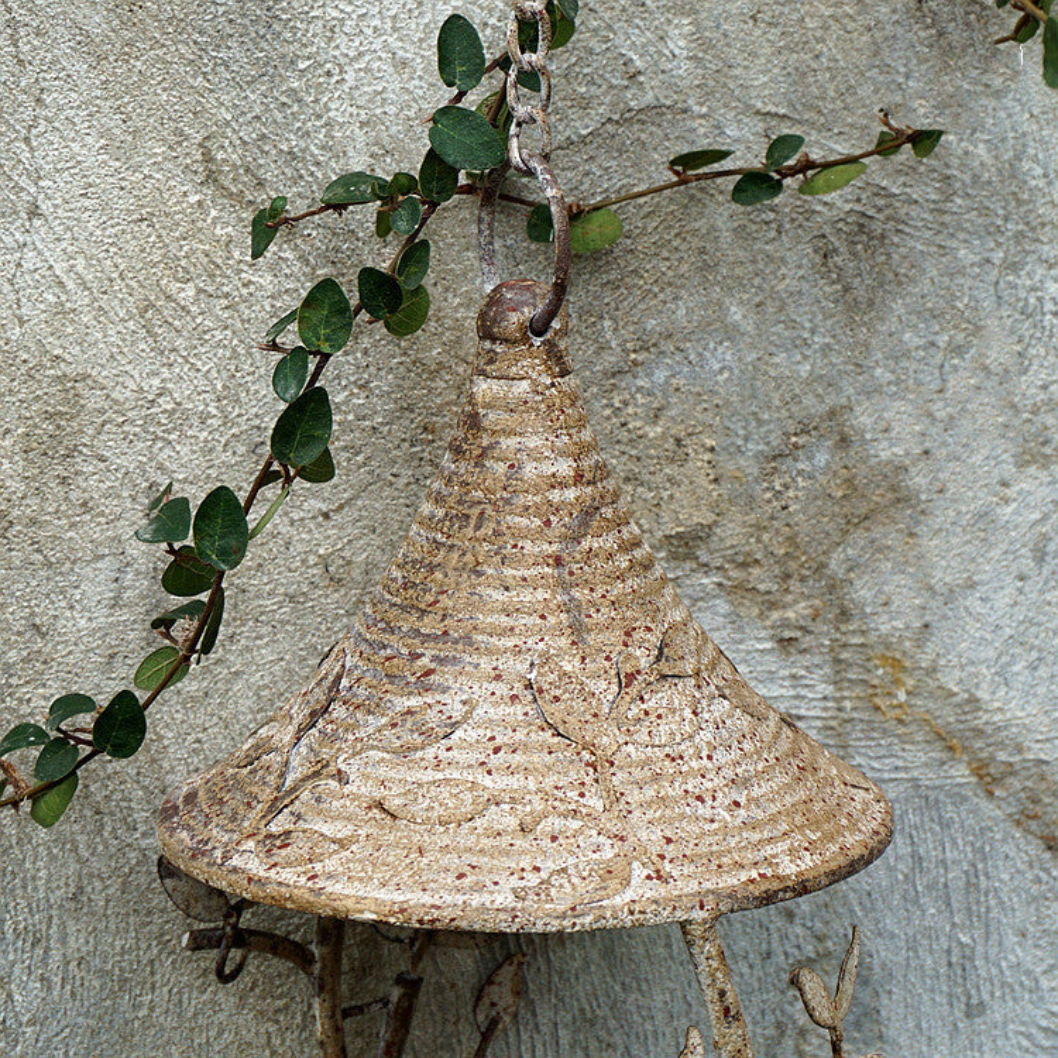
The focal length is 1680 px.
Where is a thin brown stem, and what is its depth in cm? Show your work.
Position in the image: (253, 944)
Edge pixels: (184, 934), (315, 957)
Apparent span = sqrt((315 - 184)^2 + (957 - 934)^2) = 133 px
True span ≈ 4.0 cm
Depth = focal length * true span / apparent span = 1680 * 4.0 / 133 = 50.5 cm
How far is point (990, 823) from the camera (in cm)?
58.9
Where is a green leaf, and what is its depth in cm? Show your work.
Position in the image: (220, 529)
Edge pixels: (219, 485), (222, 569)
Apparent span = sqrt((222 - 219)^2 + (569 - 485)^2) = 84 px
True span ≈ 2.3 cm
Depth = focal length * true span / apparent span = 1680 * 2.3 / 84 = 46.0 cm
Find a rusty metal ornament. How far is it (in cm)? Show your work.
Position in the image: (525, 714)
Edge pixels: (186, 782), (880, 793)
Apparent span = sqrt((880 - 186)^2 + (793 - 782)^2) = 694 px
True span ≈ 18.0 cm
Depth = focal length * true span / apparent span = 1680 * 18.0 / 694 = 43.6 cm
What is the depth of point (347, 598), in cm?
56.6
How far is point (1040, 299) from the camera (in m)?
0.579
